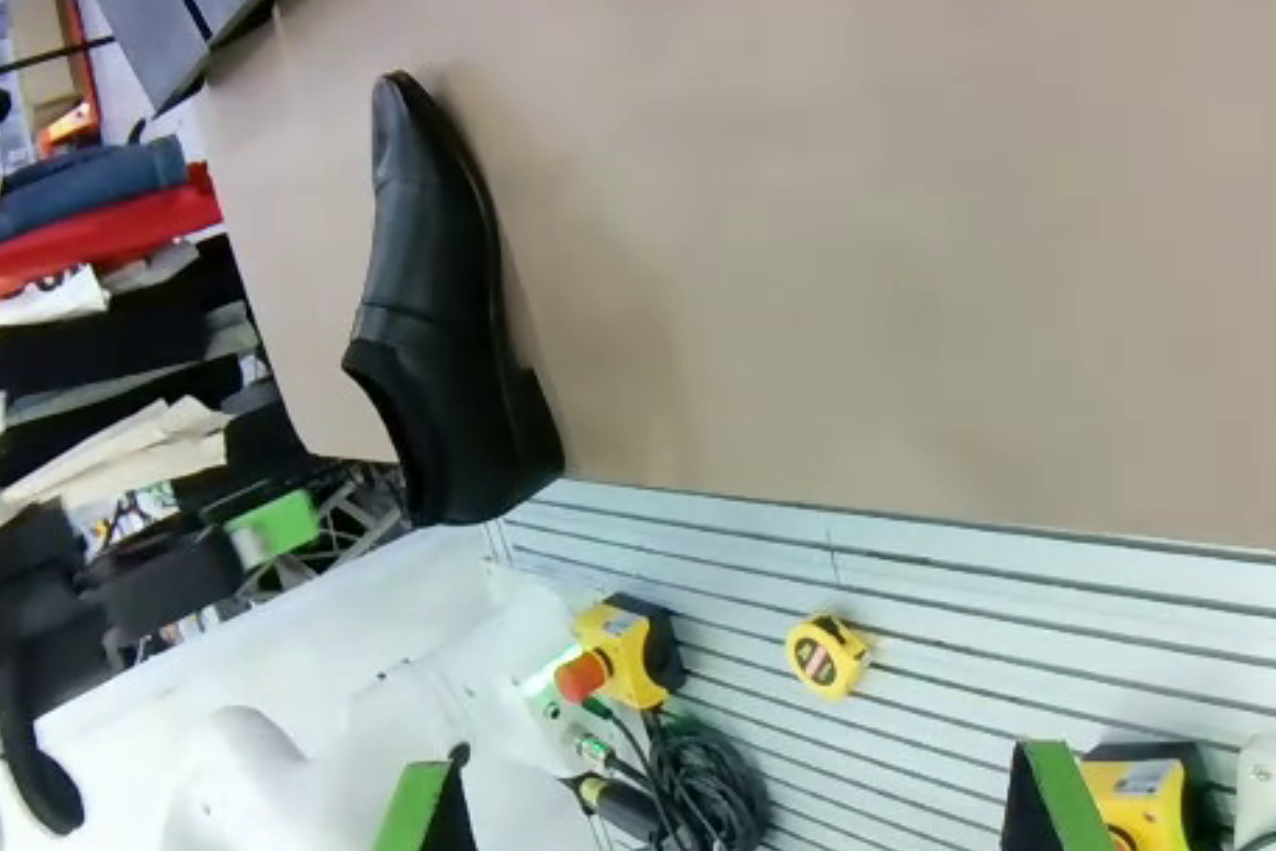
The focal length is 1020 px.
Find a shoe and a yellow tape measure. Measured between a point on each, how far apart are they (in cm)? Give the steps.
Shoe: pixel (463, 410), depth ≈ 56.9 cm
Yellow tape measure: pixel (824, 648), depth ≈ 70.7 cm
Offset across the image ≈ 27.1 cm
Depth offset = 70.7 − 56.9 = 13.8 cm
Distance = √(offset across the image² + depth offset²) = √(27.1² + 13.8²) = 30.4 cm
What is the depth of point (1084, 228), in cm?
32.1
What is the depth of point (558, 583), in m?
1.00
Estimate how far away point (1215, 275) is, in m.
0.29
